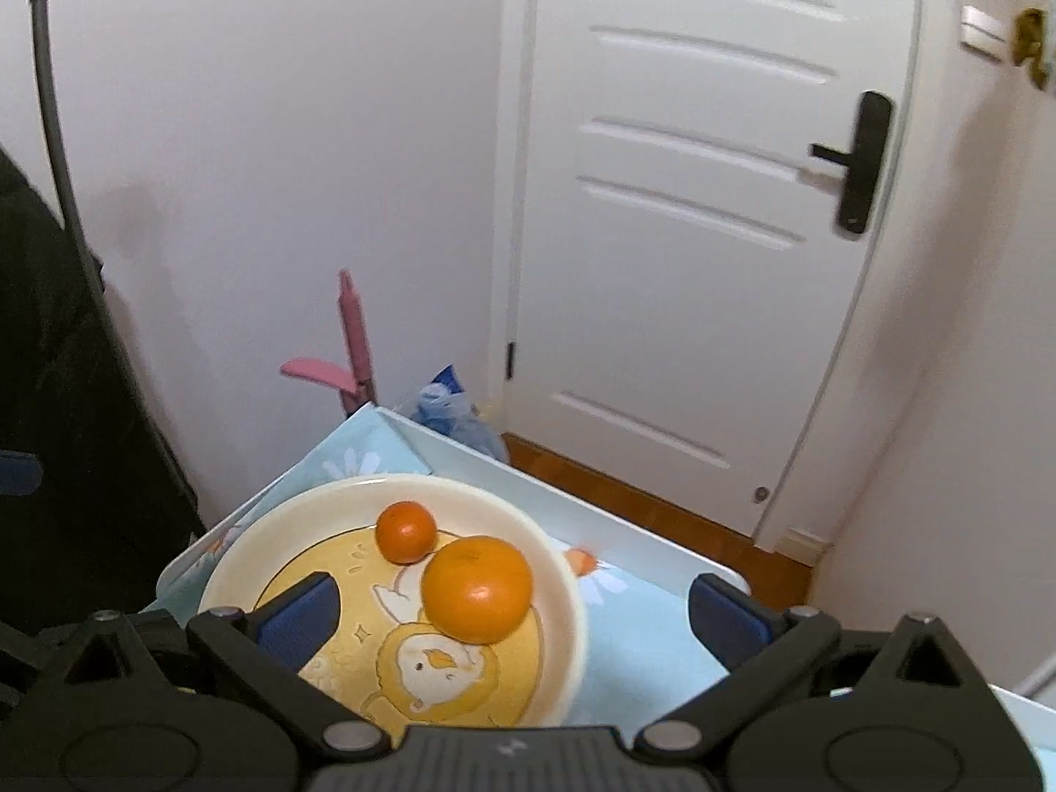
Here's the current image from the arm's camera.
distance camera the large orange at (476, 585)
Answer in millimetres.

roughly 261 millimetres

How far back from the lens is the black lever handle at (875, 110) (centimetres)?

roughly 65.4 centimetres

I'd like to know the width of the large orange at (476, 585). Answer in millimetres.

roughly 57 millimetres

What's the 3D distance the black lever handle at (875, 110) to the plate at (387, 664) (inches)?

roughly 42.3 inches

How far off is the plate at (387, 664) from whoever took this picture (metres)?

roughly 0.269 metres

